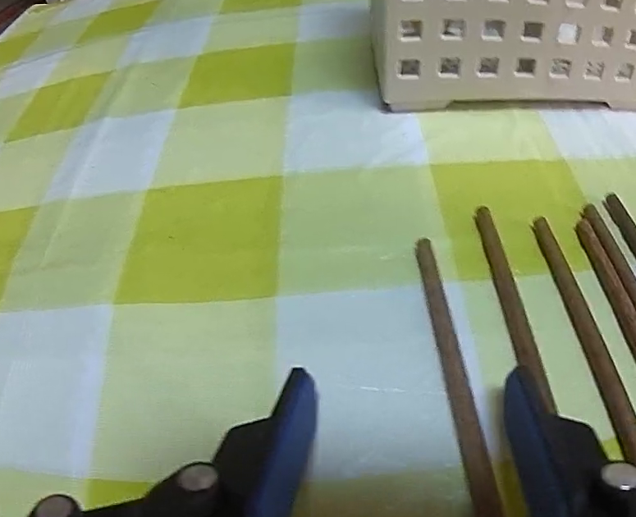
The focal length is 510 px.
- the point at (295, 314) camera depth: 152 millimetres
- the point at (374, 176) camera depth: 188 millimetres
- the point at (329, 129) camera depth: 210 millimetres
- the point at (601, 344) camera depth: 129 millimetres
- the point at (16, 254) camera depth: 184 millimetres
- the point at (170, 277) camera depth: 167 millimetres
